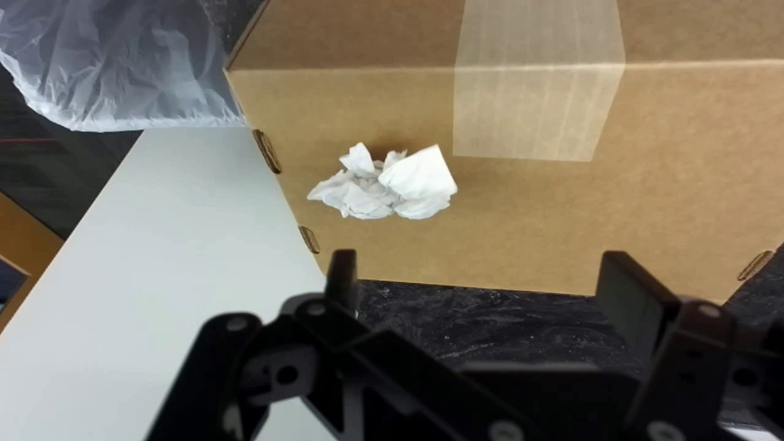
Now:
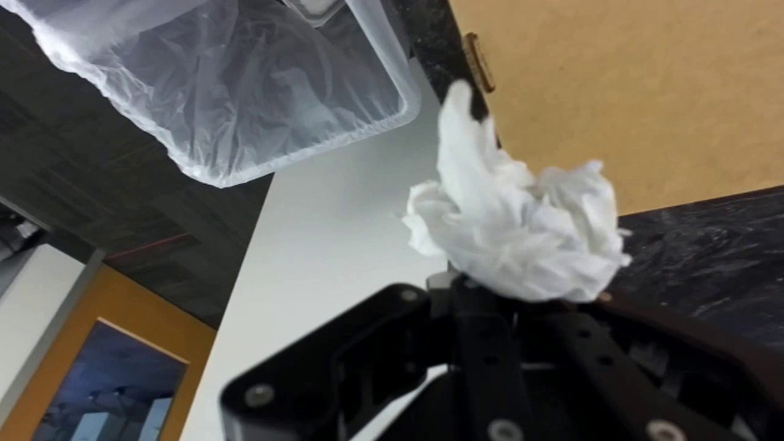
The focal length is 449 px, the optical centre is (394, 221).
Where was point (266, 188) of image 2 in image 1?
hidden
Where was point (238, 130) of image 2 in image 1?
[102, 78]
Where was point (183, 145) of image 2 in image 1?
[32, 78]
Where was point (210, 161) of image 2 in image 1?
[63, 101]
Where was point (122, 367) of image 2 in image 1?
out of view
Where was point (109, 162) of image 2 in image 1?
out of view
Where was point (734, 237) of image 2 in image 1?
[505, 299]
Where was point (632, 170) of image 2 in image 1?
[394, 254]
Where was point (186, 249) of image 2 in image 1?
[50, 156]
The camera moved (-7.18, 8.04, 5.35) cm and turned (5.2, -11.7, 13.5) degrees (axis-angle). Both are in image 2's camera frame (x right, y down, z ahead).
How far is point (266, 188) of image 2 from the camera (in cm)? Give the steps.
Match in image 1: hidden, so can't triangulate
Depth by eye ≈ 183.4 cm
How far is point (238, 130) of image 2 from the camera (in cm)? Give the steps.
Match in image 1: (102, 78)
Lens distortion: small
Corrected for the turn = (102, 78) rotated by (-5.2, 11.7, -13.5) degrees = (205, 187)
Disparity in y = 187 - 130 = 57 px
Pixels from centre = 187 - 221 = -34 px
Depth = (focal length × move down - pixels from centre × move ahead) / disparity = (449 × 8.04 - (-34) × 5.35) / 57 = (3609.96 - (-181.9)) / 57 = 3791.86 / 57 = 66.5 cm
